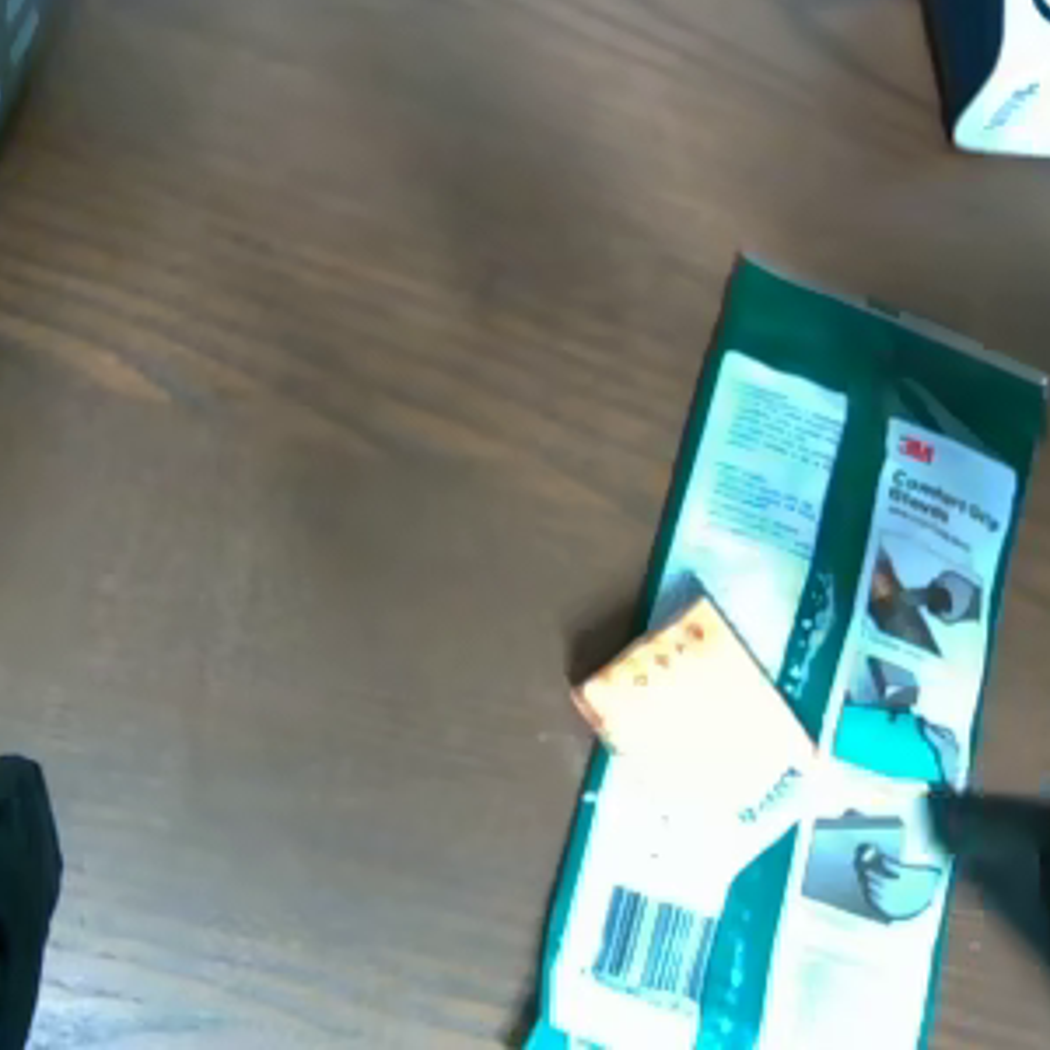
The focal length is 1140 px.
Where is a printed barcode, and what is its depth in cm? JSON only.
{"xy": [656, 943], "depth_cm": 36.5}
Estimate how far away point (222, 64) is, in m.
0.43
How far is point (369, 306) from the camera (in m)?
0.42
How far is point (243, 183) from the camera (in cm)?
41.9
